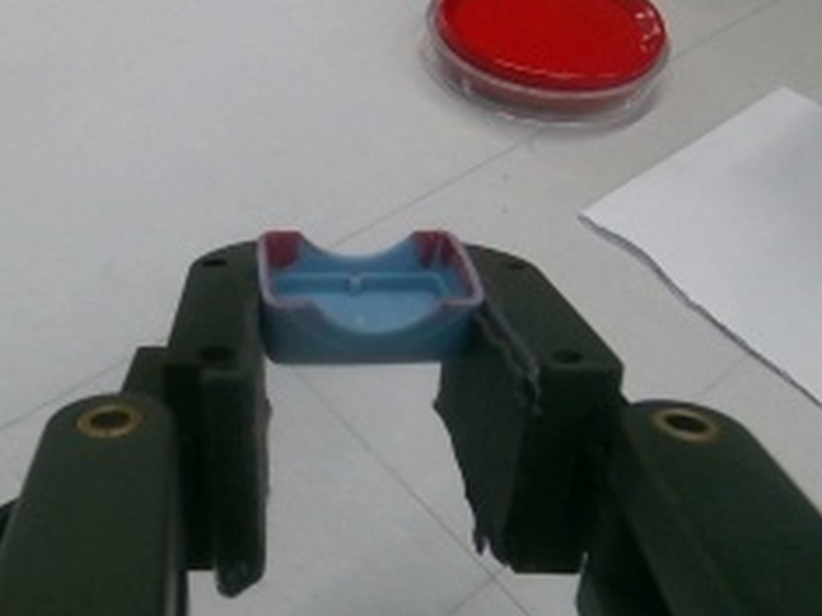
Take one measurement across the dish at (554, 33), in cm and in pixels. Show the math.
Actual size: about 7.6 cm
Opposite edges: (435, 40), (666, 40)
Apparent size = 666 - 435 = 231 px
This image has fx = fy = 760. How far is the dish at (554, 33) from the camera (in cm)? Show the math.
Distance from the camera = focal length * actual size / apparent size = 760 * 7.6 / 231 = 25.0 cm
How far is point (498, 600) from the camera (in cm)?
15.1
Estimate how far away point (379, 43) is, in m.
0.267
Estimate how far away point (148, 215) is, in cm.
21.3
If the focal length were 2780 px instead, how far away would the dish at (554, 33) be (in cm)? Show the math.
Distance from the camera = focal length * actual size / apparent size = 2780 * 7.6 / 231 = 91.5 cm
